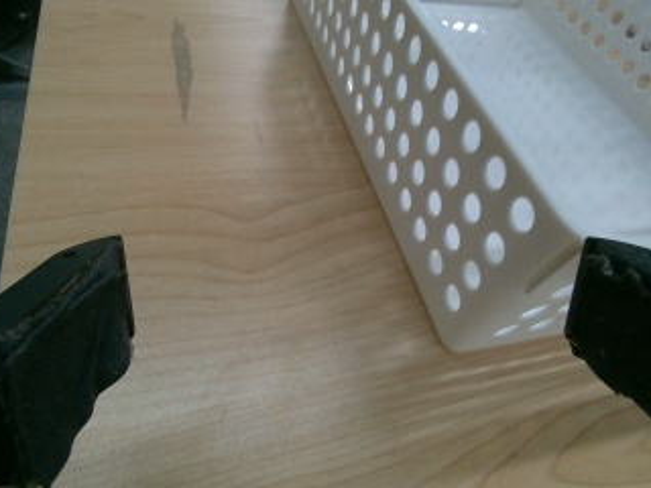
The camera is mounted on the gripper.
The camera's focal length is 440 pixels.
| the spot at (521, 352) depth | 0.173 m |
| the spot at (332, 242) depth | 0.186 m |
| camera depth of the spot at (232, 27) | 0.267 m |
